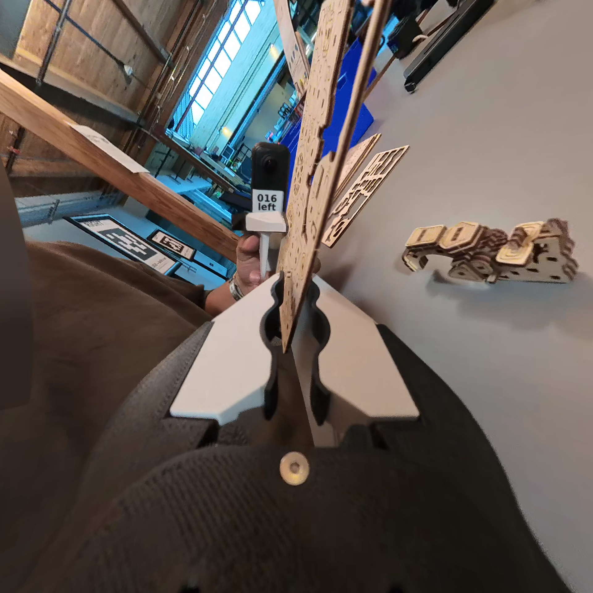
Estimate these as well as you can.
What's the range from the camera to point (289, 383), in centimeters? I'd estimate 26.2 centimeters.
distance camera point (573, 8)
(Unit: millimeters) Looks like 216 millimeters.
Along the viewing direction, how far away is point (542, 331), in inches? Around 4.6 inches.
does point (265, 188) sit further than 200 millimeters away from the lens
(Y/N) Y
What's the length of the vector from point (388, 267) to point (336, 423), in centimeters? I get 18.7 centimeters.
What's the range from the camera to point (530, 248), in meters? Depth: 0.111 meters.
